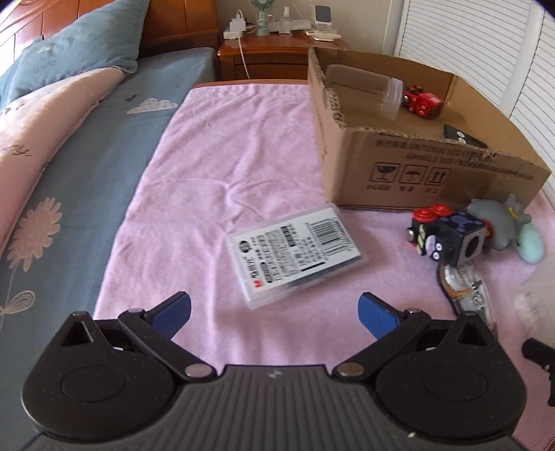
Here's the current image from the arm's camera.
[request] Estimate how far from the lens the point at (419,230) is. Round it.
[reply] 17 centimeters
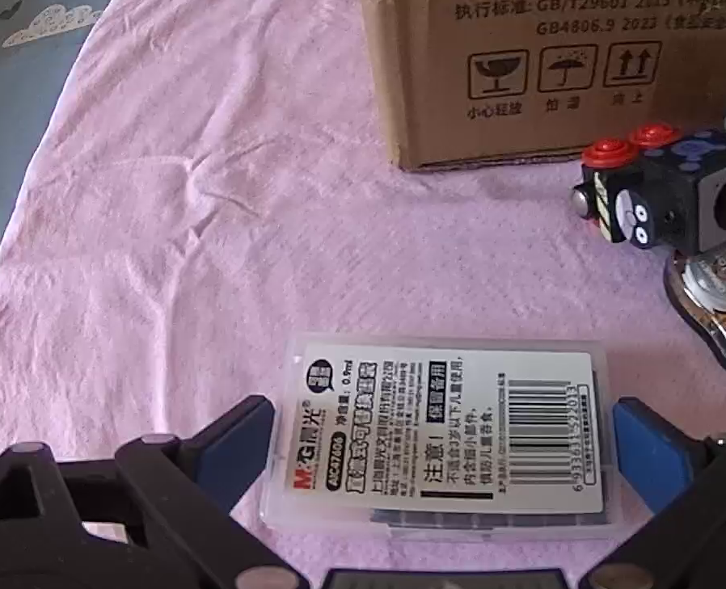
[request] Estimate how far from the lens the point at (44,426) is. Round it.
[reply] 18 centimeters
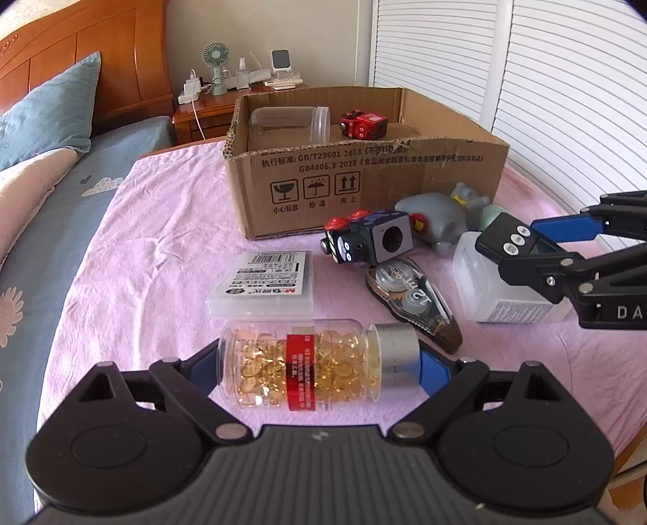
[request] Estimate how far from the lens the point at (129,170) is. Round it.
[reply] 57 centimeters
